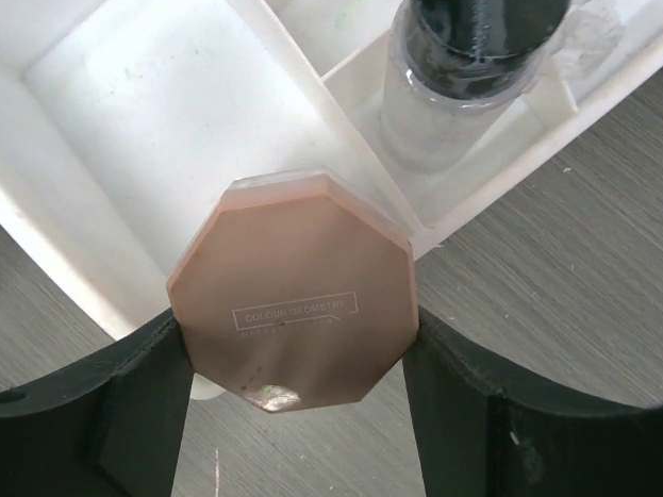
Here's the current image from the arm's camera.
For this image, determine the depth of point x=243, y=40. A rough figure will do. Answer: About 18 cm
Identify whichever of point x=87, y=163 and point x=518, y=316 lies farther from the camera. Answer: Point x=518, y=316
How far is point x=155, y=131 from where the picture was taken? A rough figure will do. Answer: About 18 cm
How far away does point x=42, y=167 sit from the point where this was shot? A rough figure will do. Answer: About 15 cm
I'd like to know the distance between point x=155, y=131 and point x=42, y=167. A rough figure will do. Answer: About 5 cm
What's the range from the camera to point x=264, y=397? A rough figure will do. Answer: About 13 cm
